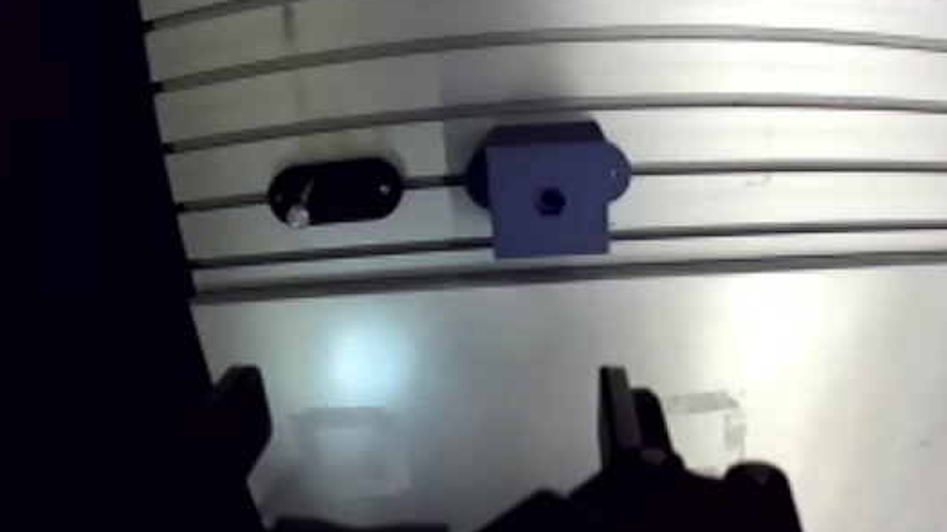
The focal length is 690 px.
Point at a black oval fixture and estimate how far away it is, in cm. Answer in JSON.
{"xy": [338, 192], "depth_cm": 48.2}
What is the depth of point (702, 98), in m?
0.477
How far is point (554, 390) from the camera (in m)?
0.560
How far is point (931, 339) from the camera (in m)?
0.546
